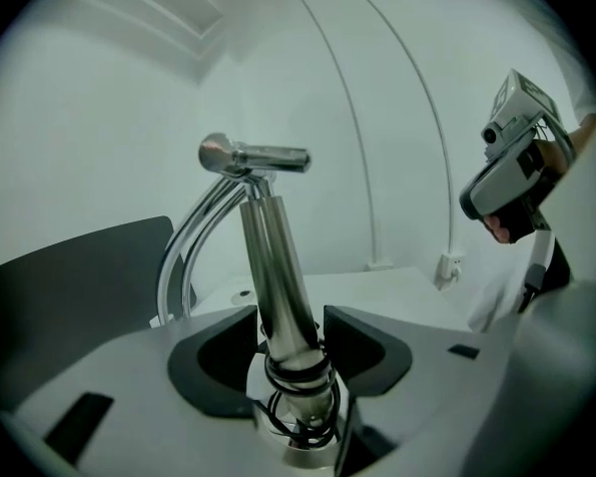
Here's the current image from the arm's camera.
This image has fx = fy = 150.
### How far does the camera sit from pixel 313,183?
The camera sees pixel 313,183 at a depth of 48.5 cm.

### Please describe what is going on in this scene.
A shiny metal object with an upright column and a short crosspiece on top stands between two dark gripper pads, with black cable looped around its lower part. Behind it are a white surface, a dark curved panel on the left and a plain pale wall with outlets. On the right, a hand holds up a grey and white handheld device.

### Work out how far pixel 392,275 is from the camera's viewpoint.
The camera's distance to pixel 392,275 comes out to 36.2 cm.

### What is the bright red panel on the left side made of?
The panel on the left is dark grey rather than bright red, and its material can't be told for certain from the photo.

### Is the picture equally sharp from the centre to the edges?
No, the middle is fairly clear, but the nearest parts around the bottom and right edges are blurred.

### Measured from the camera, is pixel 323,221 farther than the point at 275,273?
yes

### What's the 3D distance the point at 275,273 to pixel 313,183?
The distance separating the point at 275,273 and pixel 313,183 is roughly 45.9 cm.

